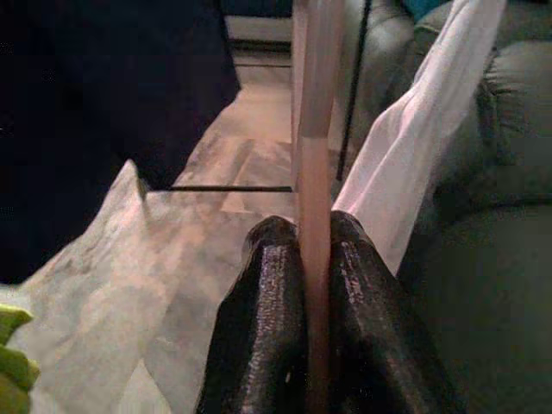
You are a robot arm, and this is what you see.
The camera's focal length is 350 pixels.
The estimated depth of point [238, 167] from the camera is 43 inches.
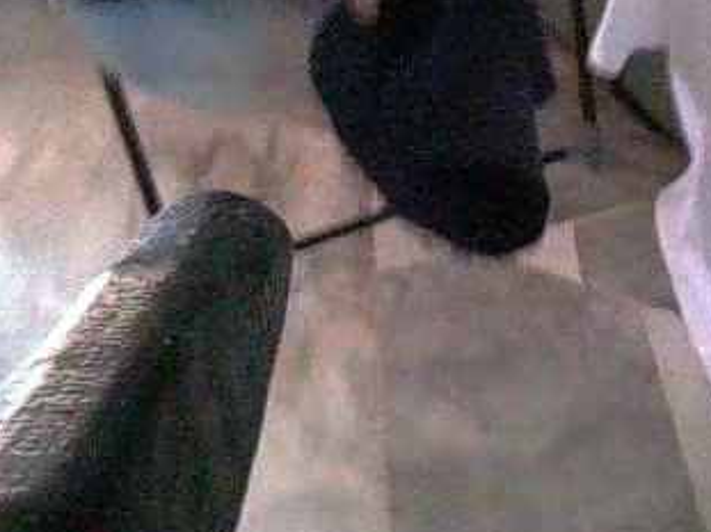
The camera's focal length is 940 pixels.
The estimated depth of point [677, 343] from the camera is 41 inches.
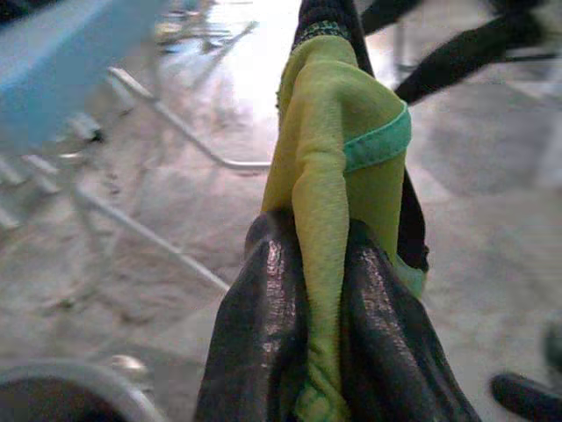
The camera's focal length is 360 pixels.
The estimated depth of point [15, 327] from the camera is 39 inches.
